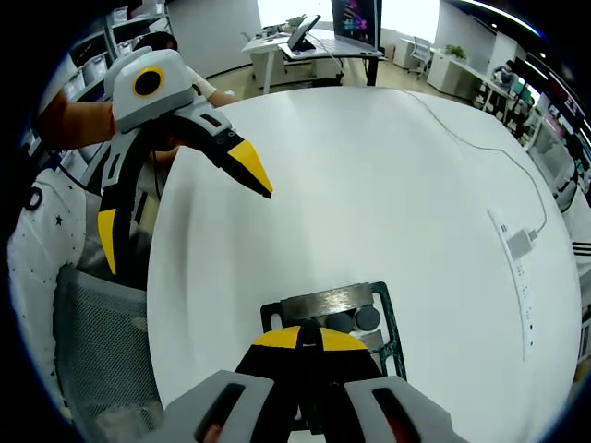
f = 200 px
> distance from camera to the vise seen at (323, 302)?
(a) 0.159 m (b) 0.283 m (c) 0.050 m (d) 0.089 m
a
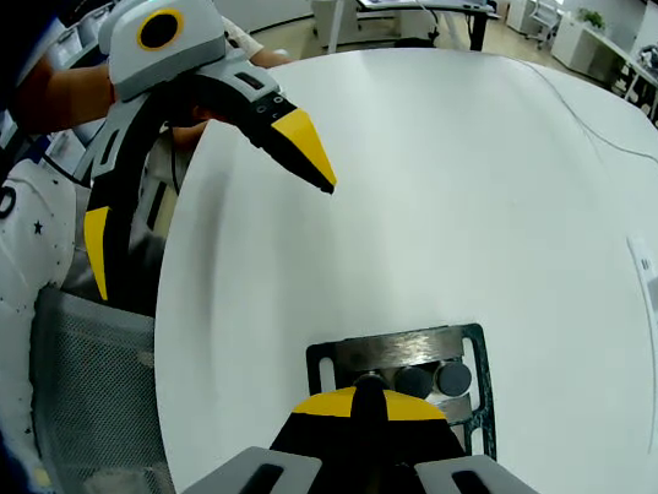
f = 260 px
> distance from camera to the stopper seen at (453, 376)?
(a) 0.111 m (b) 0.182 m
a
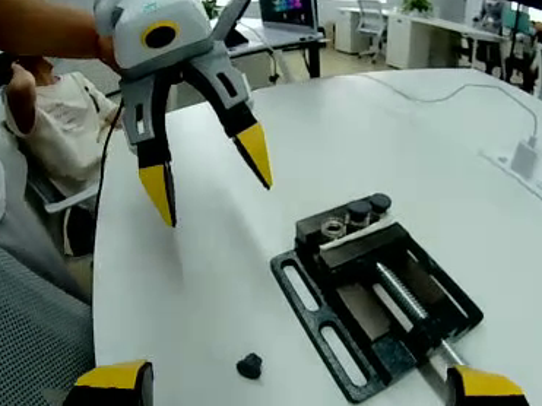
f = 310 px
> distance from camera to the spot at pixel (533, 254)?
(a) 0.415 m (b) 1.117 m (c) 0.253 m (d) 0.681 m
c
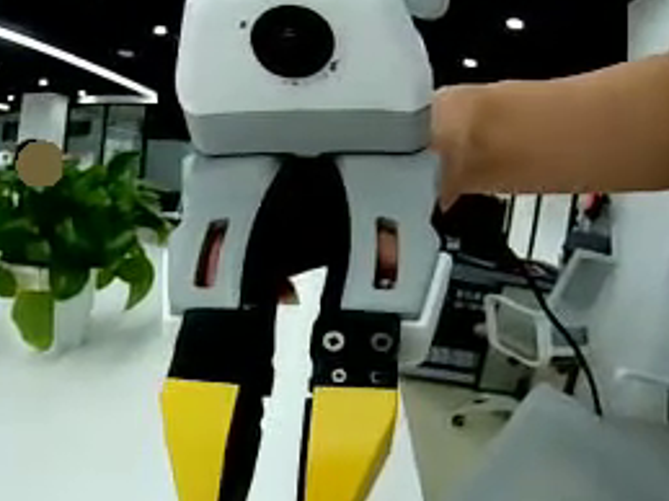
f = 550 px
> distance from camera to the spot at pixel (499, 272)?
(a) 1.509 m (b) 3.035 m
b
